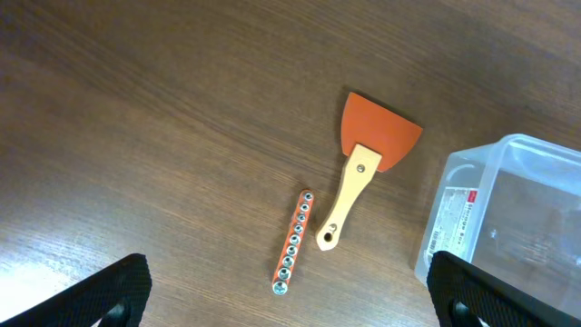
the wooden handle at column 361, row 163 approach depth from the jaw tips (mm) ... 240
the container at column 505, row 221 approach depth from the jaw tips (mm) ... 232
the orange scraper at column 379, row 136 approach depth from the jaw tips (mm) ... 258
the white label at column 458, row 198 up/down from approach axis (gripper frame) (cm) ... 9.6 down
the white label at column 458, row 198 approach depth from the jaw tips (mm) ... 192
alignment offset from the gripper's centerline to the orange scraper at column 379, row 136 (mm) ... 105 to the right and 52 down
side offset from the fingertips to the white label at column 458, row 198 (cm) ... 17.7 to the right
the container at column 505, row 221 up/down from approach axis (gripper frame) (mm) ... 156 down
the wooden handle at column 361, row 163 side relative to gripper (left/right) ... right
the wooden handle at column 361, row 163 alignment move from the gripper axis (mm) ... 82 to the right and 80 down
